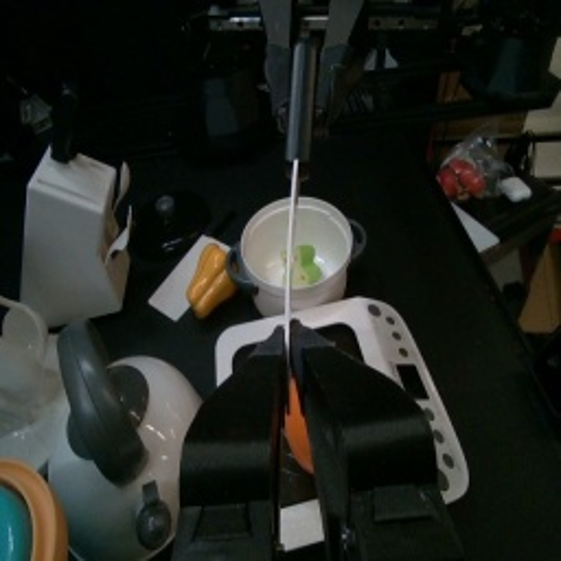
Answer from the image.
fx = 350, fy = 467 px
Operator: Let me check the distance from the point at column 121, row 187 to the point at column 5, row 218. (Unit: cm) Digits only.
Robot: 32.6
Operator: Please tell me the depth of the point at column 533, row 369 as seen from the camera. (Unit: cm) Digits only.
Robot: 33.2
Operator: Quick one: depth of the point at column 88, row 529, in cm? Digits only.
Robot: 23.3
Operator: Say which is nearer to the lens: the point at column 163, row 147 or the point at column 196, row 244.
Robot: point at column 196, row 244
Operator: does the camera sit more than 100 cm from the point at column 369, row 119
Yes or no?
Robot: No.
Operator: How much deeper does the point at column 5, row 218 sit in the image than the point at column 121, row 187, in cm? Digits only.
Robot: 16.5
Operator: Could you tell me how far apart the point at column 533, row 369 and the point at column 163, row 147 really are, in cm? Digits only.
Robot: 66.4
